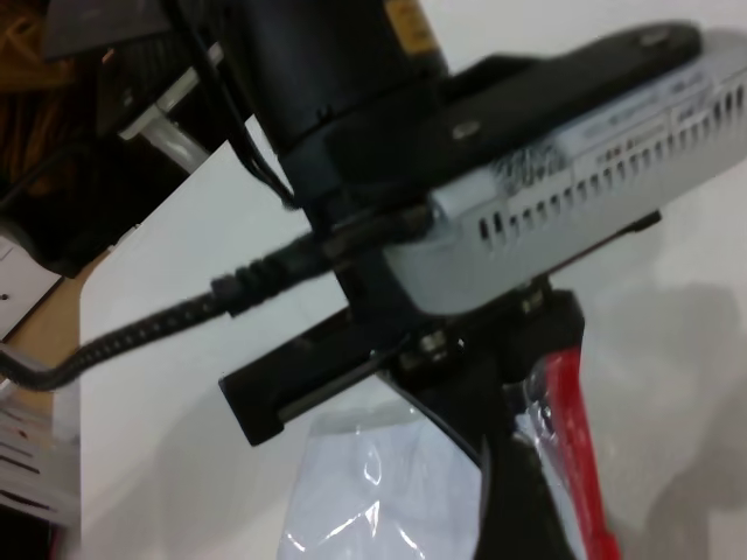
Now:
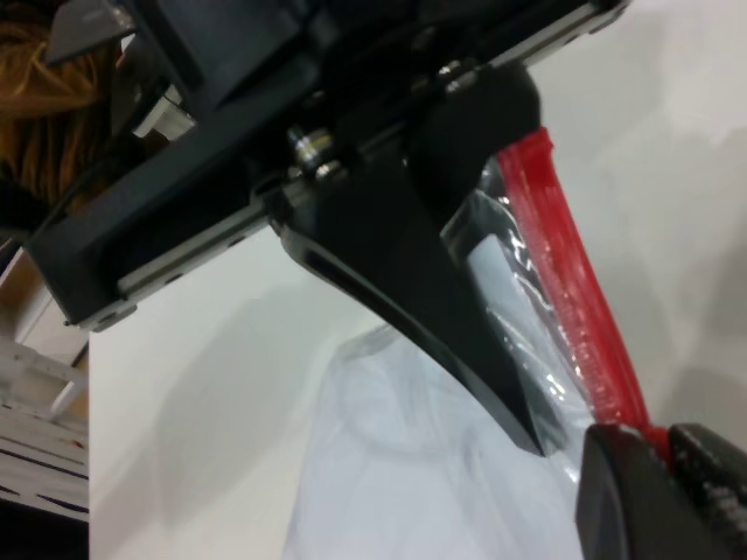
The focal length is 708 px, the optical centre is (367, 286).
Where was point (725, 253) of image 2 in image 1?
[710, 422]
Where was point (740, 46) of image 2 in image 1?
[735, 244]
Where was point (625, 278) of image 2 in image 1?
[625, 424]
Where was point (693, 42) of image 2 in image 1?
[695, 230]
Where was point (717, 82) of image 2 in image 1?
[713, 271]
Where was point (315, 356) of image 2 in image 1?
[332, 433]
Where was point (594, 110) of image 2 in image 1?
[606, 266]
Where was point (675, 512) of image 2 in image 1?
on the gripper
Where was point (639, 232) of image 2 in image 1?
[639, 386]
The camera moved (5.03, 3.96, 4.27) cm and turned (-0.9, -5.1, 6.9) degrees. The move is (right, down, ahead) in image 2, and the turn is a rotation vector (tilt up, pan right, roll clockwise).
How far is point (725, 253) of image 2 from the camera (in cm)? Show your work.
Same point in image 1: (710, 422)
Lens distortion: small
Without the rotation = (710, 422) rotated by (0.9, 5.1, -6.9) degrees = (805, 369)
Disparity in y = 369 - 253 = 116 px
Pixels from centre = 369 - 286 = 83 px
Depth = (focal length · move down - pixels from centre · move ahead) / disparity = (708 · 3.96 - 83 · 4.27) / 116 = (2803.68 - 354.41) / 116 = 2449.27 / 116 = 21.1 cm
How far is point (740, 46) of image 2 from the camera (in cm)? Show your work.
Same point in image 1: (735, 244)
Lens distortion: small
Without the rotation = (735, 244) rotated by (0.9, 5.1, -6.9) degrees = (811, 180)
Disparity in y = 180 - 46 = 134 px
Pixels from centre = 180 - 286 = -106 px
Depth = (focal length · move down - pixels from centre · move ahead) / disparity = (708 · 3.96 - (-106) · 4.27) / 134 = (2803.68 - (-452.62)) / 134 = 3256.3 / 134 = 24.3 cm
